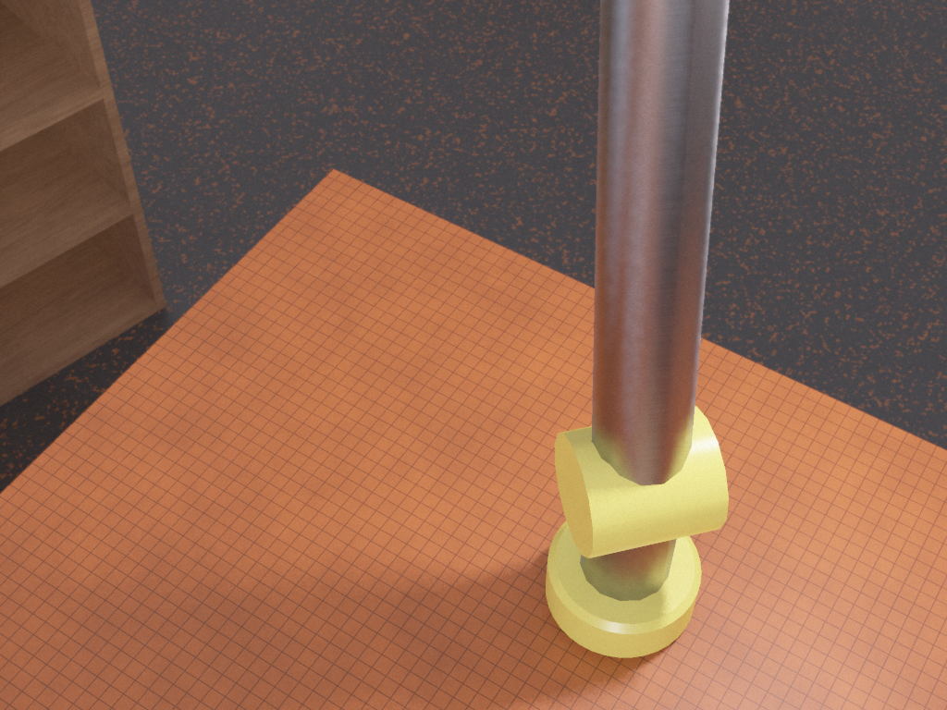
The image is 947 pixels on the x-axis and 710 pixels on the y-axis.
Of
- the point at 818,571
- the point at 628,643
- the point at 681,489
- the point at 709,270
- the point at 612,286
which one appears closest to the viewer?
the point at 612,286

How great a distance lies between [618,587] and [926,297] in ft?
4.254

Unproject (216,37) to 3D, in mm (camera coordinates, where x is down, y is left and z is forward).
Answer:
(-517, 418, 2254)

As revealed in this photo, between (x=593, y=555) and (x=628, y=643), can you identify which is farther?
(x=628, y=643)

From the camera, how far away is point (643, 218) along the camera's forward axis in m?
0.573

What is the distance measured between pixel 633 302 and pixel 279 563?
0.308 metres

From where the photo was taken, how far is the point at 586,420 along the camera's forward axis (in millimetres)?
872

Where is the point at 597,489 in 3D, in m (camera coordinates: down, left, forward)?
(0.065, -0.060, 0.670)

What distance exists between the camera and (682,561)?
2.516 feet

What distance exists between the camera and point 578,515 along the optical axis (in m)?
0.697

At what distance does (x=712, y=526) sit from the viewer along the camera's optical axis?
2.287ft

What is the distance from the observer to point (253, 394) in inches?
34.80

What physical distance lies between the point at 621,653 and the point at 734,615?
0.074 meters

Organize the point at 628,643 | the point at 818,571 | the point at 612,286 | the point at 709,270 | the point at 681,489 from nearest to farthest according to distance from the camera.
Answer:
1. the point at 612,286
2. the point at 681,489
3. the point at 628,643
4. the point at 818,571
5. the point at 709,270

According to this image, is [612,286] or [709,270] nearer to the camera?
[612,286]

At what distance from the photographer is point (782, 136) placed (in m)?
2.109

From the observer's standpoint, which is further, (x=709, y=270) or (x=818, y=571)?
(x=709, y=270)

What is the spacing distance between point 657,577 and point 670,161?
0.272m

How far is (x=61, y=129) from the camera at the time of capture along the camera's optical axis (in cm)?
177.3

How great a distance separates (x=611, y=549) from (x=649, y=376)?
10.7 cm

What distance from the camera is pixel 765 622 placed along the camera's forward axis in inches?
30.80

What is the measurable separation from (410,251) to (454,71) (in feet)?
4.247

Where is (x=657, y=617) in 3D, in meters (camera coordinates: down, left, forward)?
(0.141, -0.099, 0.745)
